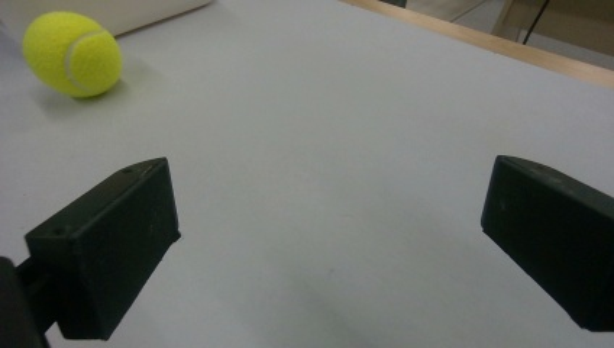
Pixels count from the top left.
Please report the distance between the lens and the spot at (235, 284). Roughly is fine.
Answer: around 0.17m
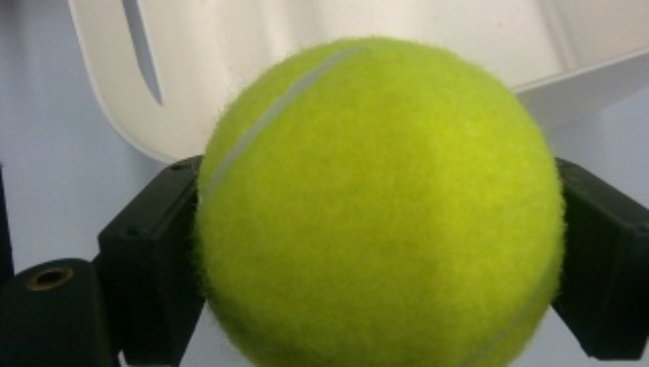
Please report the distance between the lens and the spot at (188, 49). Roughly is fine.
Answer: around 0.27m
